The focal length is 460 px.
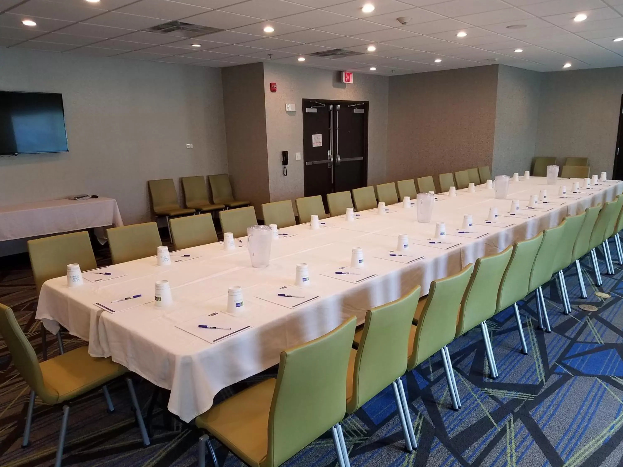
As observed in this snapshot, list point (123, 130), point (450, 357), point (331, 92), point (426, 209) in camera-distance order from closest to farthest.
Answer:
point (450, 357), point (426, 209), point (123, 130), point (331, 92)

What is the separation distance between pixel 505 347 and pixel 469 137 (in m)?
6.81

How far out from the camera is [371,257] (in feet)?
11.6

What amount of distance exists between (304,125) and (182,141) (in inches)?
93.0

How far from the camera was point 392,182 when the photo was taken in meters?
10.8

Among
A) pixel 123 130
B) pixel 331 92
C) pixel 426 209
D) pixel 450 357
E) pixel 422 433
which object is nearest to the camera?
pixel 422 433

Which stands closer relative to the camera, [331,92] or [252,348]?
[252,348]

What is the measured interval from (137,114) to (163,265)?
17.3 ft

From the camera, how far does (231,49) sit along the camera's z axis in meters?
6.79

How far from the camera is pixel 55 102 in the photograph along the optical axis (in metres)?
6.81

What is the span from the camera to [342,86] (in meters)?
9.64

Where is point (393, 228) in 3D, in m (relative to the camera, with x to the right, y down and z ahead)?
(0.81, -0.05, 4.56)

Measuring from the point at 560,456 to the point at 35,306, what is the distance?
16.5ft

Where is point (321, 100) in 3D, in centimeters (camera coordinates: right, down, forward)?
(20, -268, 924)

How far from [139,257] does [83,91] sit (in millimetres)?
4452

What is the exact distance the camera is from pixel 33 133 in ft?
21.8

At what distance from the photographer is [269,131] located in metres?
8.31

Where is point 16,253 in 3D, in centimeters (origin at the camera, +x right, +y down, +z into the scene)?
(-441, 30, 686)

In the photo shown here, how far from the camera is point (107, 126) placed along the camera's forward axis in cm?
747

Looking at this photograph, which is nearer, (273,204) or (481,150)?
(273,204)

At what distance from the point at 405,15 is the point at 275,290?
3678 millimetres

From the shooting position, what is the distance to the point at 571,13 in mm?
5080

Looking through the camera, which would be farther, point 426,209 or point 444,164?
point 444,164
